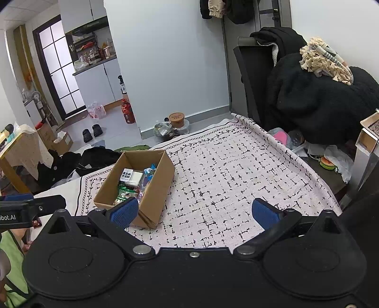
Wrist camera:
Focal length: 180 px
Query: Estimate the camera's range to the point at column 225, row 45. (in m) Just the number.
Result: 1.36
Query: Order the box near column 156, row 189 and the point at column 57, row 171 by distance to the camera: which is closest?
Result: box near column 156, row 189
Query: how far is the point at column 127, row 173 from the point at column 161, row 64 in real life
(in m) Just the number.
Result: 1.17
